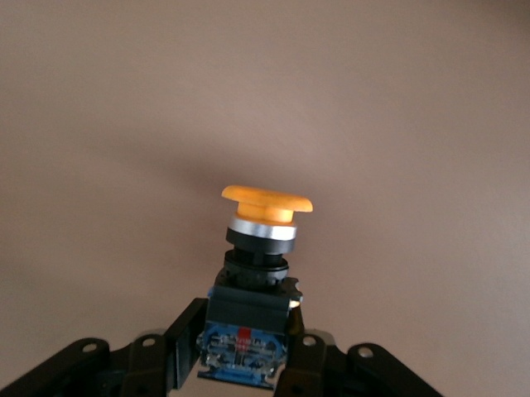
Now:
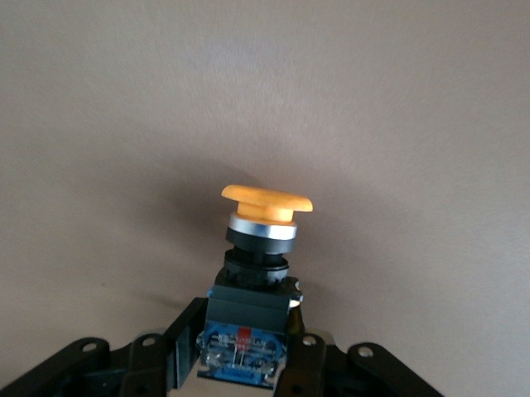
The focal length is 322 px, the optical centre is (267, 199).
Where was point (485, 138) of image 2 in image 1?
[479, 267]
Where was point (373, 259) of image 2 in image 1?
[434, 319]
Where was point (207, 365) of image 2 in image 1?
moved
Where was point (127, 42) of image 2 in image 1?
[333, 245]
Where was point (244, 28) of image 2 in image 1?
[380, 236]
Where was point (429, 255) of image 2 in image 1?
[458, 316]
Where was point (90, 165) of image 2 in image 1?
[317, 293]
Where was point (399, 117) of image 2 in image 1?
[443, 263]
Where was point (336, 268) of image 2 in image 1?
[419, 325]
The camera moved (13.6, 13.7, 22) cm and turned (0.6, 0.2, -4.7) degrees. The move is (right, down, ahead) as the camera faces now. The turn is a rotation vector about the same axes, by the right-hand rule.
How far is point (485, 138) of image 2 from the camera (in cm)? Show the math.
In image 1: (479, 267)
Lens distortion: small
With the camera's turn undone = (479, 267) rotated by (-0.6, -0.2, 4.7) degrees = (472, 287)
Parallax in y = 287 - 138 = 149 px
Pixels from centre = 287 - 199 = 88 px
Depth = (focal length * move down - pixels from centre * move ahead) / parallax = (322 * 13.7 - 88 * 22) / 149 = (4411.4 - 1936) / 149 = 2475.4 / 149 = 16.6 cm
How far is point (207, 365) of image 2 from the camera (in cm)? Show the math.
In image 1: it moved, so can't triangulate
Depth ≈ 12.8 cm
